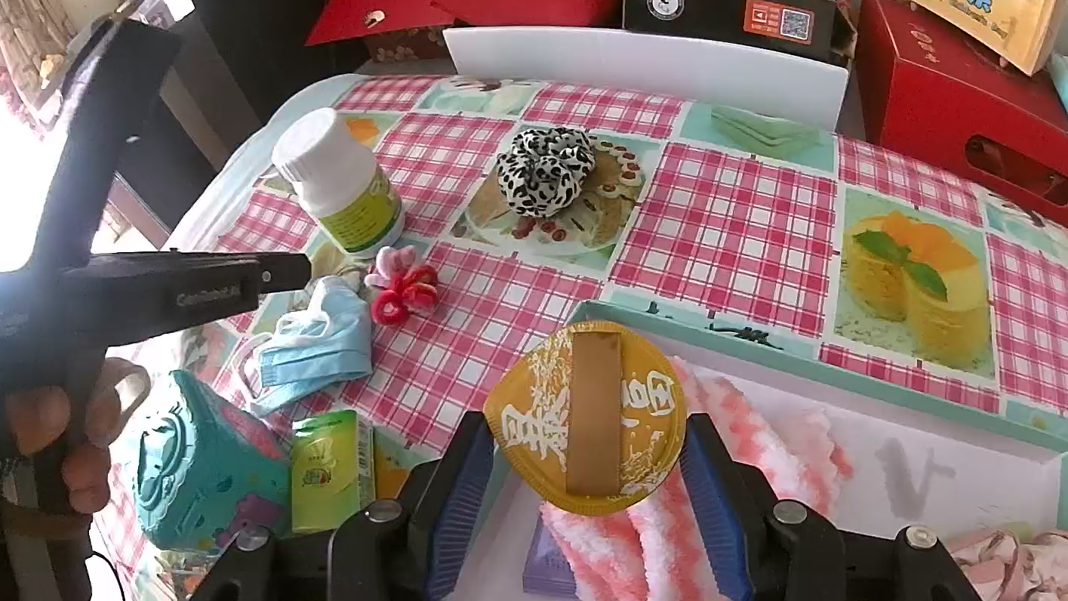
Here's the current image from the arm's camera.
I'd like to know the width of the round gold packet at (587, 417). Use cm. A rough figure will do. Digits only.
5
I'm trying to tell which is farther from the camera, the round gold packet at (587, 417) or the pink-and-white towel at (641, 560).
pink-and-white towel
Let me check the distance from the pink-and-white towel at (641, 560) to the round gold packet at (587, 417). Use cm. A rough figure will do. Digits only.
6
